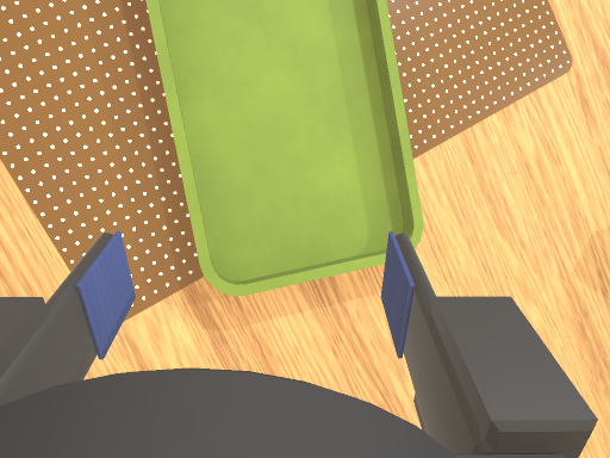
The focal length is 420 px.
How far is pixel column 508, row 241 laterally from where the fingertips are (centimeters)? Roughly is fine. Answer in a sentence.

Relative to the jaws, the side-to-side position of pixel column 508, row 241 is 18 centimeters to the right.

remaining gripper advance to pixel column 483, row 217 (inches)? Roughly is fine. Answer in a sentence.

Only counting the approach direction, pixel column 483, row 217 is forward of the fingertip plane by 8 inches.

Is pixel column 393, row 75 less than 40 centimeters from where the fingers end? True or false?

True

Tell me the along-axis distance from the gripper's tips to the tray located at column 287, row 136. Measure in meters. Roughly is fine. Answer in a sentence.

Ignoring sideways offset, the tray located at column 287, row 136 is ahead of the fingertips along the tool axis by 0.21 meters.

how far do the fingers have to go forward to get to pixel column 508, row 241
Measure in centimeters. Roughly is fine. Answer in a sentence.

For the fingertips to be even with pixel column 508, row 241, the arm must advance 20 centimeters.

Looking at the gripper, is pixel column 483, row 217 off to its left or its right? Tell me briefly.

Pixel column 483, row 217 is positioned to the gripper's right.

